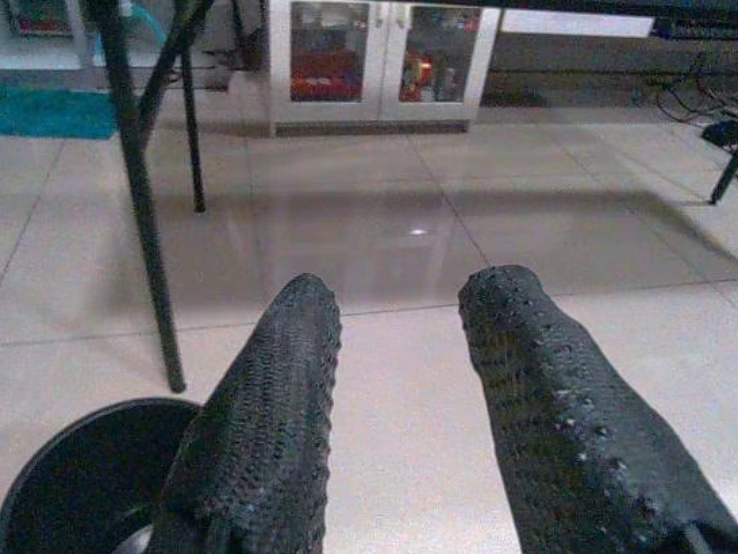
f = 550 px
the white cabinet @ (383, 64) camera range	1672 millimetres
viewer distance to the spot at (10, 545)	542 millimetres
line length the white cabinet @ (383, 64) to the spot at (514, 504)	1739 millimetres
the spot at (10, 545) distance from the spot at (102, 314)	621 millimetres
